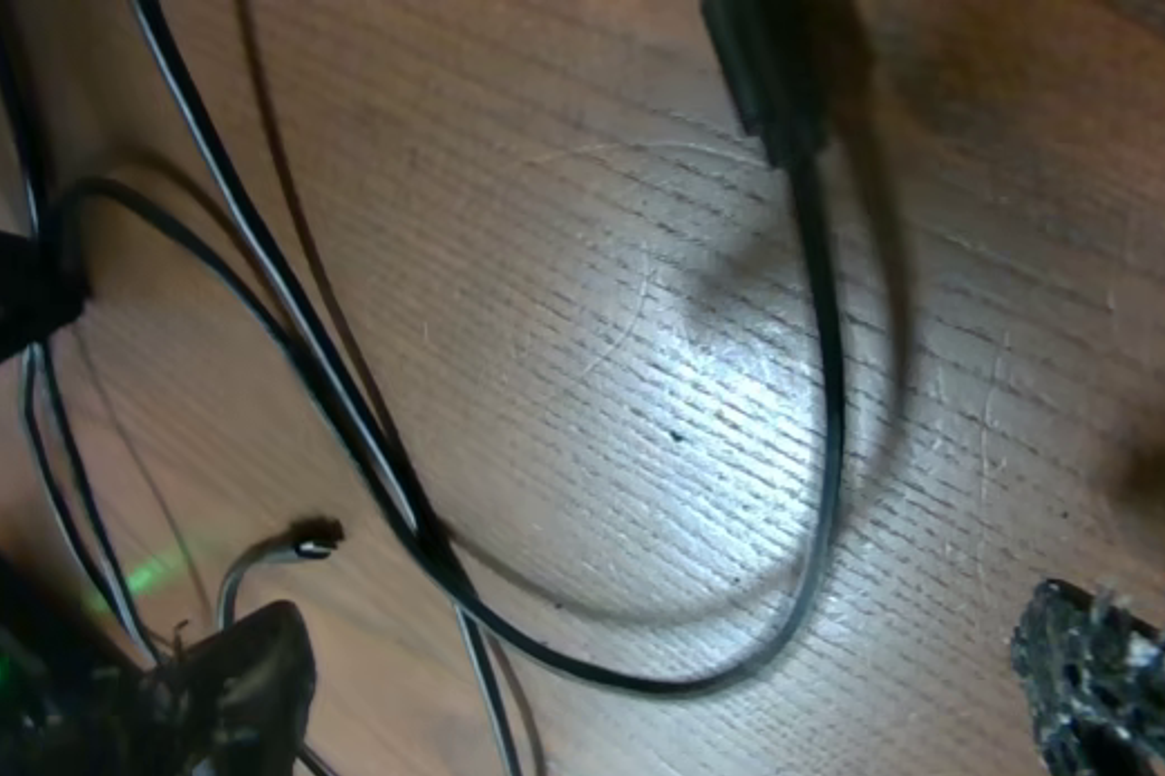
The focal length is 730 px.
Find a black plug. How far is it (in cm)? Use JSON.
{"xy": [790, 119], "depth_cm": 10.1}
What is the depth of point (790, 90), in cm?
9.9
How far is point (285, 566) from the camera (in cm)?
23.6
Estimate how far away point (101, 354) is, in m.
0.235
